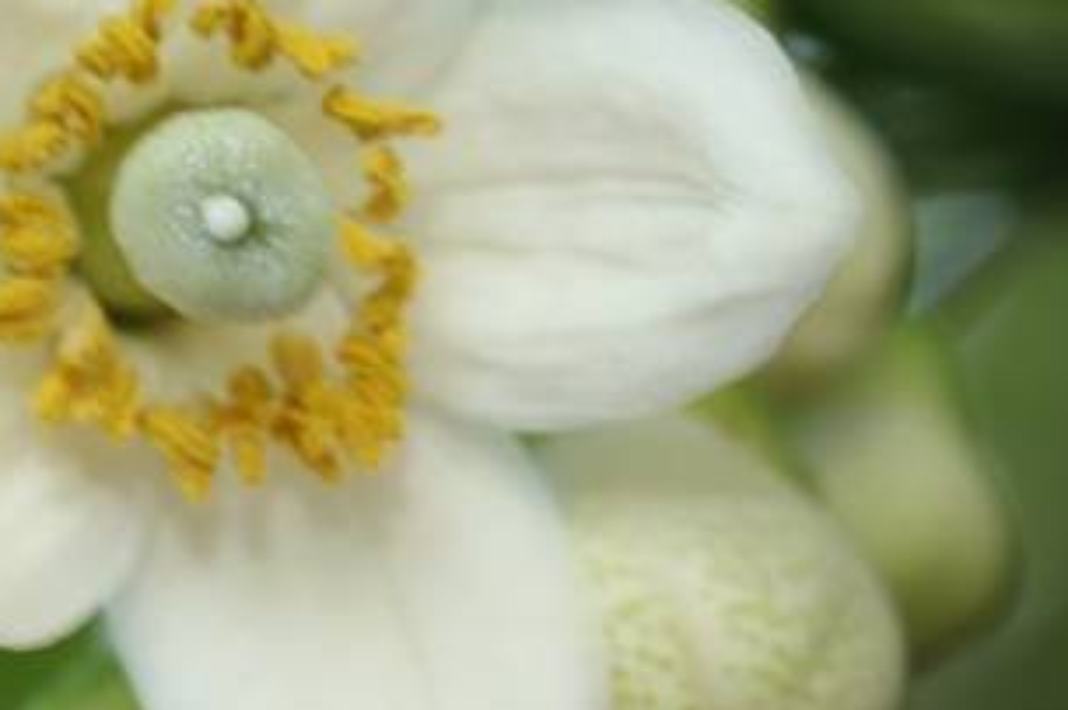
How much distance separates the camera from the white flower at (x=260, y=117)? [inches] 6.9in.
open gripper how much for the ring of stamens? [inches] 0.6in.
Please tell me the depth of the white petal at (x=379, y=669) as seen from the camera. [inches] 6.8in.
